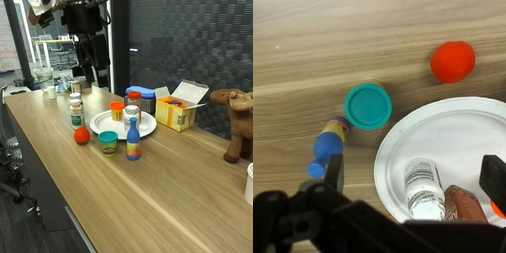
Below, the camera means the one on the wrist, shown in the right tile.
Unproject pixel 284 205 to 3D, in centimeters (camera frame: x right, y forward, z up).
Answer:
(-3.8, 10.1, -3.2)

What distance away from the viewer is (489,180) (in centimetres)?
15.3

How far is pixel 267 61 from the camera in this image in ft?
1.040

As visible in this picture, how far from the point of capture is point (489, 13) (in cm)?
28.5

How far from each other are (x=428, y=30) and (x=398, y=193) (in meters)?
0.222

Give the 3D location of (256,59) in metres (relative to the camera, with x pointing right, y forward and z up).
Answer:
(-0.154, 0.317, 0.085)

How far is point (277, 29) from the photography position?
30.2cm

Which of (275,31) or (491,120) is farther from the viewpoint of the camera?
(491,120)

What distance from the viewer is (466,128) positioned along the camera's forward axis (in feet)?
1.098

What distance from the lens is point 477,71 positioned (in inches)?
12.19

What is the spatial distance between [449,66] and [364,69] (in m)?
0.103

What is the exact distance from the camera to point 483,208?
0.381 m

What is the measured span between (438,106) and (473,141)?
7.6 cm

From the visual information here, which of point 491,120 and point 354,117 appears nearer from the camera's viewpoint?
point 354,117

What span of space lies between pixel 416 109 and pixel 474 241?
25.1 cm

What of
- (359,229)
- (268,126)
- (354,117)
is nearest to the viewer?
(359,229)

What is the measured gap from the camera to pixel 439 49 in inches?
10.85

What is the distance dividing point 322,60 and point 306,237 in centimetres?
24.2

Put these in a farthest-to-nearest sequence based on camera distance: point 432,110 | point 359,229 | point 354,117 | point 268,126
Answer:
point 268,126 → point 432,110 → point 354,117 → point 359,229

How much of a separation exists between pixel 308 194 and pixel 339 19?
24.1cm

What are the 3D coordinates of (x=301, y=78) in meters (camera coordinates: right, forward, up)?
(-0.100, 0.323, 0.062)

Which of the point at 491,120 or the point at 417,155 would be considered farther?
the point at 417,155

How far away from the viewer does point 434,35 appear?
0.973 ft
